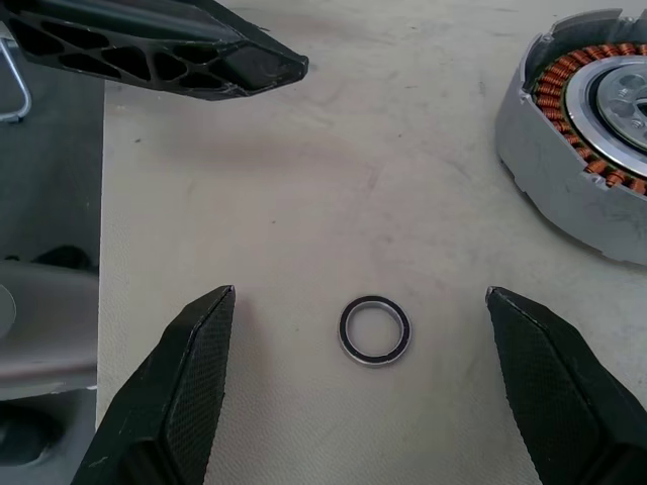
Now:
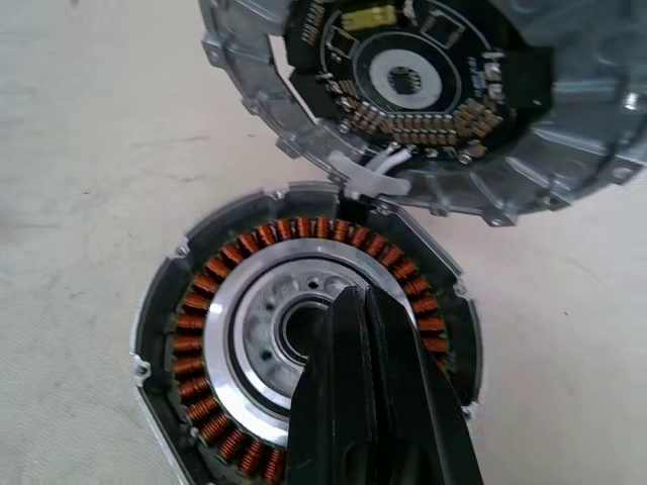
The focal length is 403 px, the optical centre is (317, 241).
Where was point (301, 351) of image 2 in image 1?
out of view
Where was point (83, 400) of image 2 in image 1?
[422, 148]
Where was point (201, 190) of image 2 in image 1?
[512, 42]
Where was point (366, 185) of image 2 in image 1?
out of view
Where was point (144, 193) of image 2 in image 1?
[462, 36]
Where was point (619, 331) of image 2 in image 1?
out of view
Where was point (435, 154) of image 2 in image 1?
out of view
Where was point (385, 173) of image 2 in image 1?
out of view
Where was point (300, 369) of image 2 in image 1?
out of view
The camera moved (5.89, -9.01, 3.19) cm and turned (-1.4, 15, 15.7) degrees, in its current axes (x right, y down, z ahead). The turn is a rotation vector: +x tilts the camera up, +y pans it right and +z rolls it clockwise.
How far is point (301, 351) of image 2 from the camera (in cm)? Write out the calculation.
In image 1: out of view, so can't triangulate
Depth ≈ 10.8 cm
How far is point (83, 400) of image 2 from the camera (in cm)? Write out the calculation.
In image 1: (422, 148)
Lens distortion: small
Corrected for the turn = (422, 148) rotated by (1.4, -15, -15.7) degrees = (286, 130)
Disparity in y = 130 − 400 = -270 px
Pixels from centre = 130 − 241 = -111 px
Depth = (focal length × move down − pixels from centre × move ahead) ÷ disparity = (403 × (-9.01) − (-111) × 3.19) ÷ (-270) = (-3631.03 − (-354.09)) ÷ (-270) = -3276.94 ÷ (-270) = 12.1 cm
